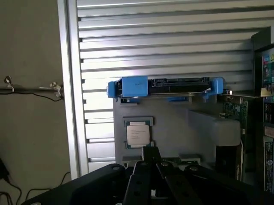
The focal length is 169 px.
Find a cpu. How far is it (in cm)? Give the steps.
Location: (137, 134)
Opposite edges: (137, 125), (138, 147)
Apparent span = sqrt((138 - 137)^2 + (147 - 125)^2) = 22 px
Real span: about 4.3 cm
Depth = focal length * real span / apparent span = 169 * 4.3 / 22 = 33.0 cm
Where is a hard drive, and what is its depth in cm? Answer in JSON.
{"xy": [165, 85], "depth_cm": 17.3}
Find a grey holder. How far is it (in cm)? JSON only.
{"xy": [180, 128], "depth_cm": 32.3}
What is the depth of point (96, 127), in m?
0.333
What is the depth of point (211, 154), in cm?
32.3
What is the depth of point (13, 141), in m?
1.177
